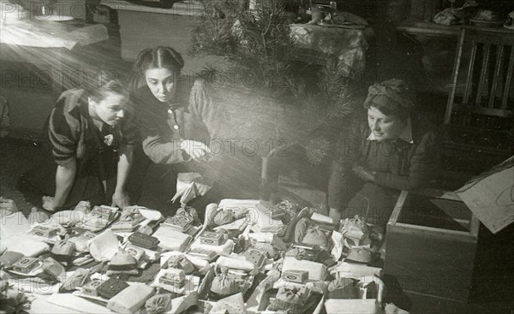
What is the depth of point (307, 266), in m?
3.014
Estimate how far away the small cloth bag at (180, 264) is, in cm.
301.4
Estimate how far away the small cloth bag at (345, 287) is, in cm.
286.7
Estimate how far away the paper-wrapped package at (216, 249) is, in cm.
318.0
